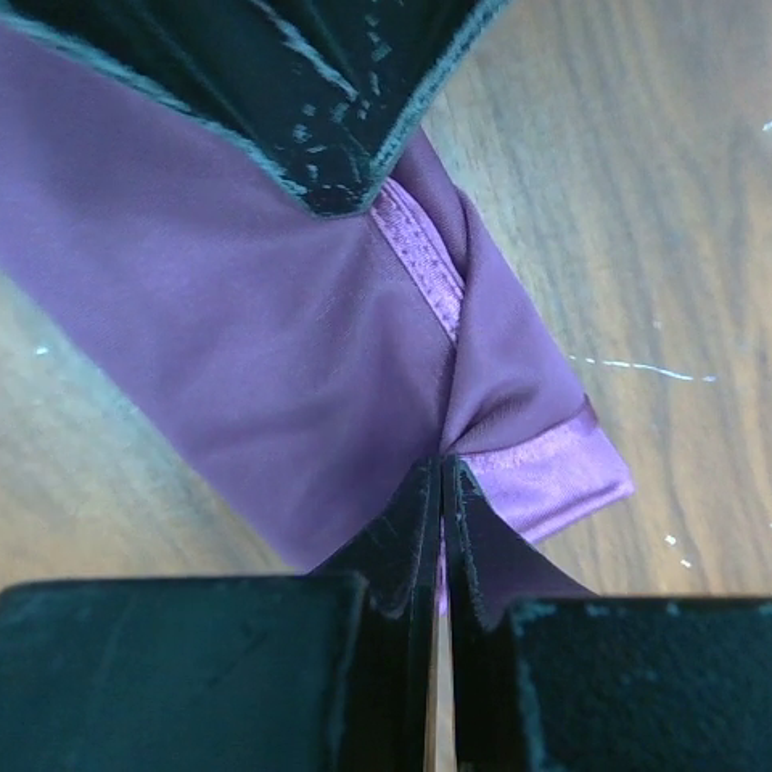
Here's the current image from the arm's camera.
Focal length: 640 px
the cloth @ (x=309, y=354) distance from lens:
14.0 centimetres
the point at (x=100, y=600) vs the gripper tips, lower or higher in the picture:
lower
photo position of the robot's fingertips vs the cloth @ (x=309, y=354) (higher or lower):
lower
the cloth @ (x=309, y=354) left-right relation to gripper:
left
